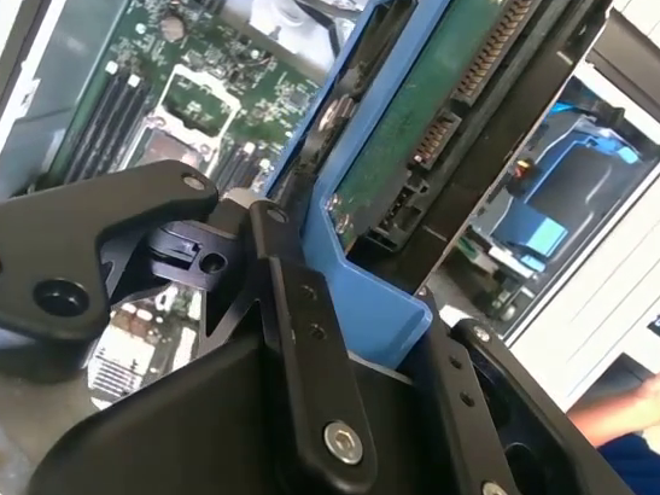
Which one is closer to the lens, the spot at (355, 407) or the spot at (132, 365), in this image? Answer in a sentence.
The nearer one is the spot at (355, 407).

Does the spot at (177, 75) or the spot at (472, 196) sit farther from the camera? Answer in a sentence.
I think the spot at (177, 75).

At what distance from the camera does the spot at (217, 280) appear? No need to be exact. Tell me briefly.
Depth: 11 cm.

